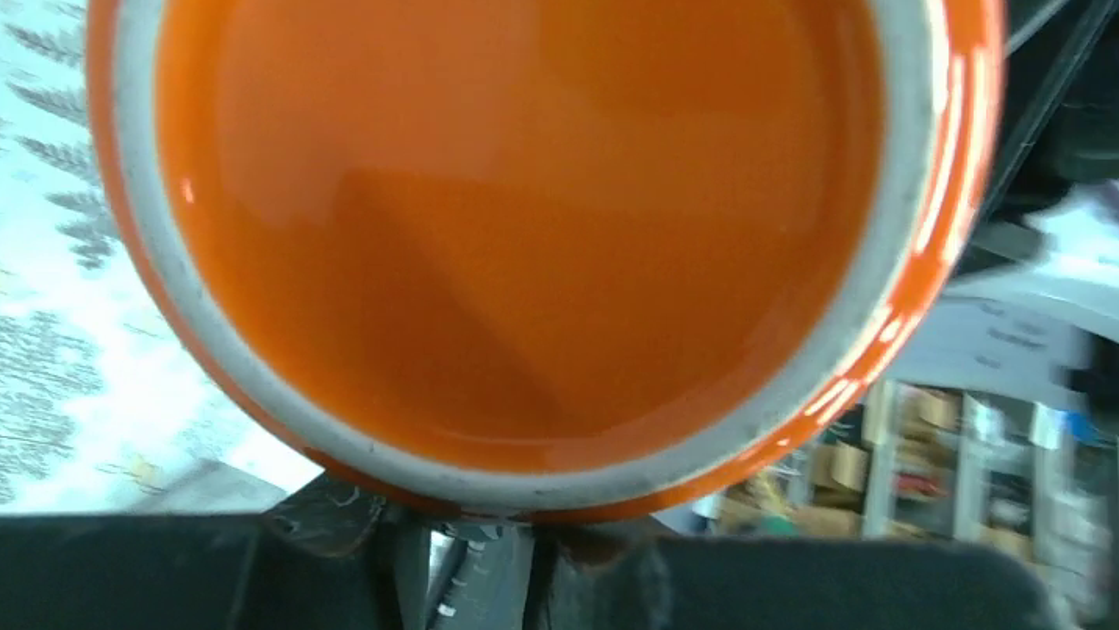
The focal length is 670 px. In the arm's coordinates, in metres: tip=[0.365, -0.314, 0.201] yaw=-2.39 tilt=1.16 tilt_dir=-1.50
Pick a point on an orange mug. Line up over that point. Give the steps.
Orange mug: pixel (544, 185)
Going straight down, the gripper lands at: (73, 342)
Offset right in the picture ≈ -0.048 m (measured parallel to the ground, though from here the point appears right of the landing spot)
Offset up in the picture ≈ 0.041 m
Picture right, in the arm's axes = (cos(yaw), sin(yaw)) = (cos(-2.39), sin(-2.39)) = (-0.731, -0.683)
Picture up, in the arm's axes = (-sin(yaw), cos(yaw)) = (0.683, -0.731)
Move = offset right * picture right + offset up * picture up = -0.048 * (-0.731, -0.683) + 0.041 * (0.683, -0.731) = (0.063, 0.003) m
Target = tip + move = (0.365, -0.314) + (0.063, 0.003) = (0.428, -0.311) m
Distance to move = sqrt(0.063^2 + 0.003^2) = 0.063 m
Lined up already (within 0.02 m)? 0.063 >= 0.02, so no
